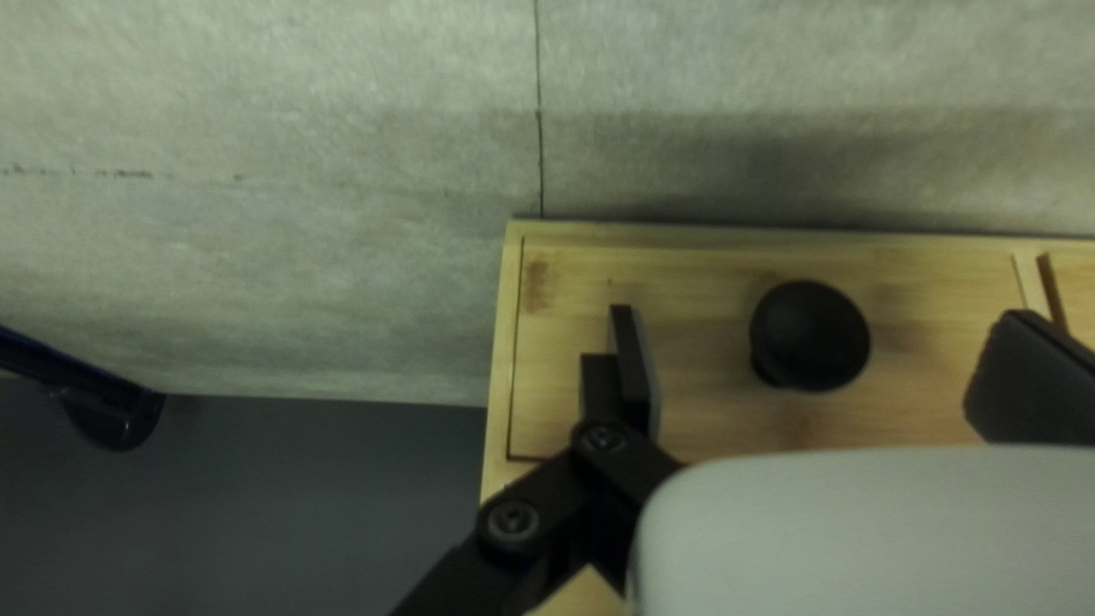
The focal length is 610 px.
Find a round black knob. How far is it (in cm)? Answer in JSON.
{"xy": [807, 328], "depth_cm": 15.8}
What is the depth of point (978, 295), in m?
0.184
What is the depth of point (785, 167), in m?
0.172
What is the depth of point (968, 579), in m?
0.064
